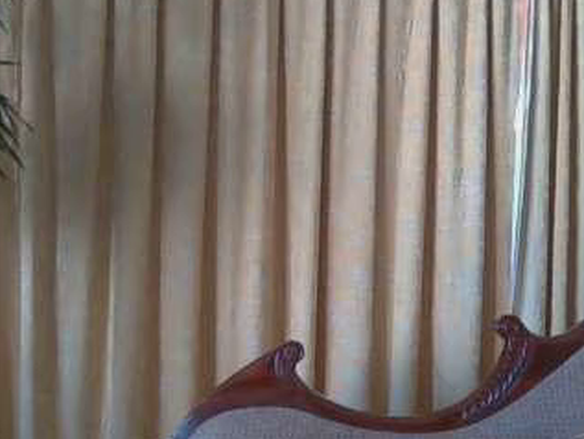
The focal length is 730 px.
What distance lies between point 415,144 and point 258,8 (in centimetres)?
66.1

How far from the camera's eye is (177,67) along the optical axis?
2432 millimetres

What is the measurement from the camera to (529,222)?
2.344 meters

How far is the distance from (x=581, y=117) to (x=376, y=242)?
31.82 inches

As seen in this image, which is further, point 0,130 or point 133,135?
point 133,135

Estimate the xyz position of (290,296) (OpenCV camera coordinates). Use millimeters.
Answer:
(-4, 251, 2373)

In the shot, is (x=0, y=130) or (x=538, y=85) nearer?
(x=0, y=130)

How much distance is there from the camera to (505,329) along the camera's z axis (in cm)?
180.5

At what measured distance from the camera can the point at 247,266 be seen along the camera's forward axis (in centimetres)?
237.9

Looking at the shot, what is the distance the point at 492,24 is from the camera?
7.865 feet

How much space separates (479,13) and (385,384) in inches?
49.00

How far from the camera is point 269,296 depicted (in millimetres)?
2370

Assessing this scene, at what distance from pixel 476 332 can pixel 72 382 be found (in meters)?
1.316

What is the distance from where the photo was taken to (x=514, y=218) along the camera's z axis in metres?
2.348

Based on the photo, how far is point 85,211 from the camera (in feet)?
7.906

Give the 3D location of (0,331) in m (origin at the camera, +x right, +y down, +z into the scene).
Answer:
(-0.925, 0.361, 2.392)

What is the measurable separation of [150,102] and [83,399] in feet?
3.210

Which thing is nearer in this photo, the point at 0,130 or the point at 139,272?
the point at 0,130

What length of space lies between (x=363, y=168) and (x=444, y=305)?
516 millimetres

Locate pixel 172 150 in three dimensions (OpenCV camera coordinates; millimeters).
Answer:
(-377, -214, 2417)

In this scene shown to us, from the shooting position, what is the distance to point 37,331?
7.765ft
